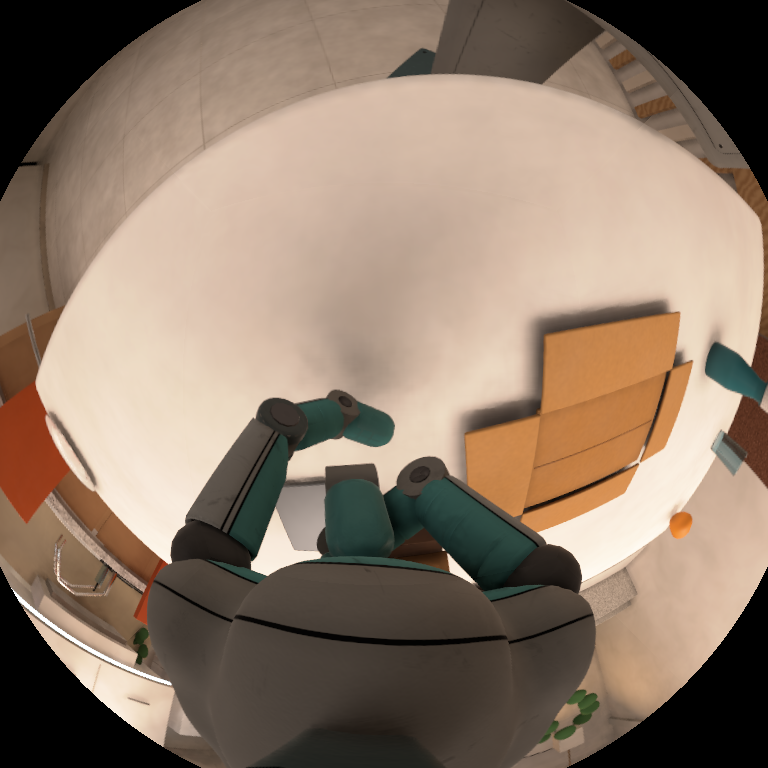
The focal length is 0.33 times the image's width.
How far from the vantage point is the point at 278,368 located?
0.17 metres

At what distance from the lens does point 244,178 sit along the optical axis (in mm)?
108

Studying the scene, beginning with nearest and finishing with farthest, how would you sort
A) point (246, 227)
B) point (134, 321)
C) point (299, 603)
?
1. point (299, 603)
2. point (246, 227)
3. point (134, 321)

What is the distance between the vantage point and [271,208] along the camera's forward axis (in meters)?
0.12

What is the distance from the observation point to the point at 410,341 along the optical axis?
6.20 inches

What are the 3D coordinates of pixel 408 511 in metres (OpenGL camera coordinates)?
(0.009, -0.048, -0.087)

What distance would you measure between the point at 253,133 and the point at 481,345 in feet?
0.69

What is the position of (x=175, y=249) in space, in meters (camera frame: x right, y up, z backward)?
(-0.153, 0.099, -0.125)

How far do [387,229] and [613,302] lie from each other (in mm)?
178

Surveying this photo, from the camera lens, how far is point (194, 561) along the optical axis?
0.117ft

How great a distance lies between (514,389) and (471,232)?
4.41 inches

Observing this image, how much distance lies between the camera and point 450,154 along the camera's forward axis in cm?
10.3

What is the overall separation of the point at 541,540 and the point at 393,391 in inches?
5.22

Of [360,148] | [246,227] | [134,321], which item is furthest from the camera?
[134,321]

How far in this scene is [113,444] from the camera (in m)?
0.23

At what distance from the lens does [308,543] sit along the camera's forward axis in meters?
0.22

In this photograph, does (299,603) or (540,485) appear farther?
(540,485)

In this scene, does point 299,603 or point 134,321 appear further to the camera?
point 134,321

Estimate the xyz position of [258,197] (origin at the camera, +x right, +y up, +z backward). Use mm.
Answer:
(-77, 115, -115)

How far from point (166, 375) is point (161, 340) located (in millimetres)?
33

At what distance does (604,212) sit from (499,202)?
93mm

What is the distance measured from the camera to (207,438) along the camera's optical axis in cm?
20.0
